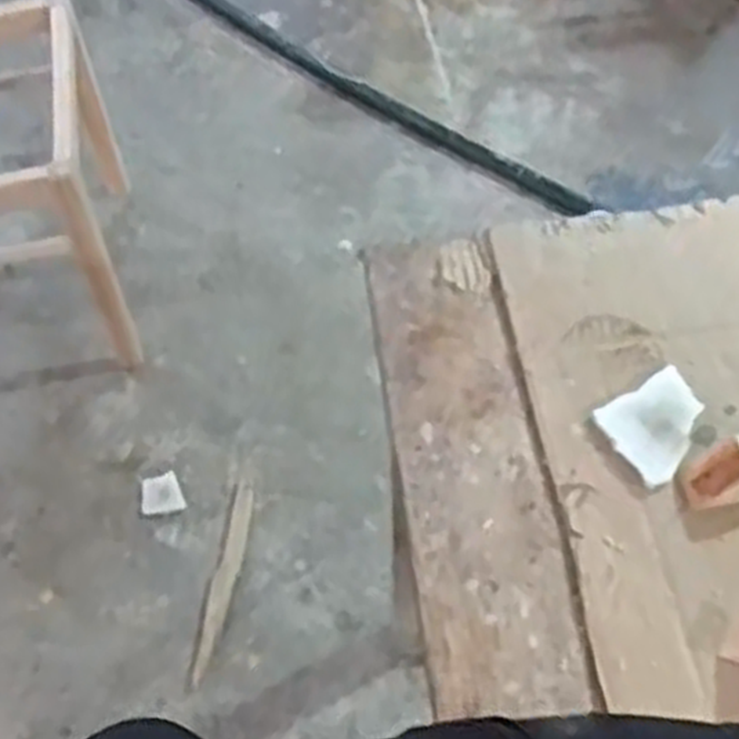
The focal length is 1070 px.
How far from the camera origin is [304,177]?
7.269 feet

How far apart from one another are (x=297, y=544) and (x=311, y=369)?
371 millimetres

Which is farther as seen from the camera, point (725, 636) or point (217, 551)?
point (217, 551)

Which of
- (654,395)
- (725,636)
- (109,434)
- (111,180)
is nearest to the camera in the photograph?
(725,636)

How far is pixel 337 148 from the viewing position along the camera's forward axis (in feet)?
7.471

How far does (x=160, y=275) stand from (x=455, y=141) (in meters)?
0.691

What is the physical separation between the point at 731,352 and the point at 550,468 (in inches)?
7.19

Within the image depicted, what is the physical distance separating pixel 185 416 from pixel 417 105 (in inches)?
36.88

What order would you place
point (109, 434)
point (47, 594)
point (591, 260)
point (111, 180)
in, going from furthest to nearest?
point (111, 180), point (109, 434), point (47, 594), point (591, 260)

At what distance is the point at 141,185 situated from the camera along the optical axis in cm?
217.7

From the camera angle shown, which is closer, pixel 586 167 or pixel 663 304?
pixel 663 304

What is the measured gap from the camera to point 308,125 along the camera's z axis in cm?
233.7

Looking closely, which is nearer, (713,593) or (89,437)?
(713,593)

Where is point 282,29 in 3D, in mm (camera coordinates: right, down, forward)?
(-206, -790, 2572)

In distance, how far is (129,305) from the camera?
1941mm

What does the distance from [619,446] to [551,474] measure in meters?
0.054

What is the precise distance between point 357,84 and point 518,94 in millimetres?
351

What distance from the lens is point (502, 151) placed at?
227.3cm

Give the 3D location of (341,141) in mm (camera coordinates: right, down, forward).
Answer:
(-60, -475, 2299)

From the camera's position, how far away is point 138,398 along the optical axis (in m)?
1.862

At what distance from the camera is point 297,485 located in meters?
1.765

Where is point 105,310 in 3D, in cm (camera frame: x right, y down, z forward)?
(-45.8, -10.3, 185.0)

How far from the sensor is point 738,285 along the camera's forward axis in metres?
0.893
